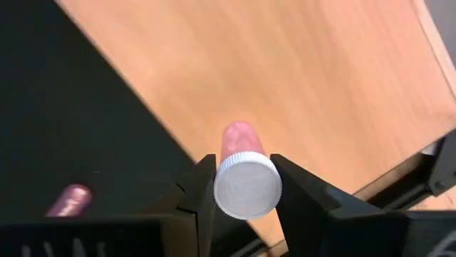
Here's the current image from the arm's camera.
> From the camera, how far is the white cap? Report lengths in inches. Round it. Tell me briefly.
Measured from the camera, the white cap is 3 inches away.
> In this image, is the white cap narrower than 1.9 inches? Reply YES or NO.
YES.
